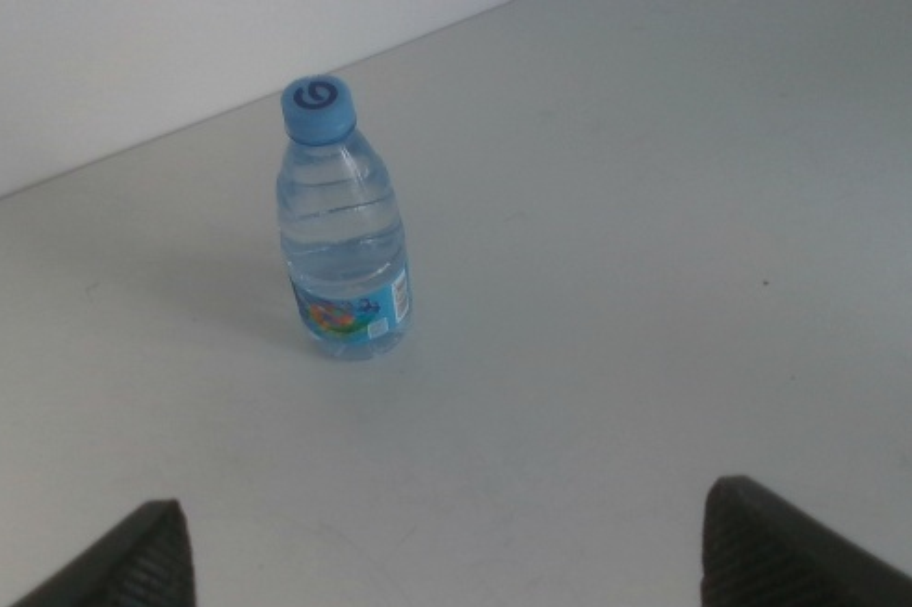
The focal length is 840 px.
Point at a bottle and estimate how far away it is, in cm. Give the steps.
Pixel: (337, 197)
Endpoints: (282, 231), (397, 203)
Span in the image = sqrt((397 - 282)^2 + (231 - 203)^2) = 118 px
Real span ≈ 6.0 cm
Distance = focal length * real span / span in the image = 840 * 6.0 / 118 = 42.7 cm
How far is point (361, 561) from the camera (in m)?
0.406
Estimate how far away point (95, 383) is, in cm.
48.5
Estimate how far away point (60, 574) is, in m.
0.094
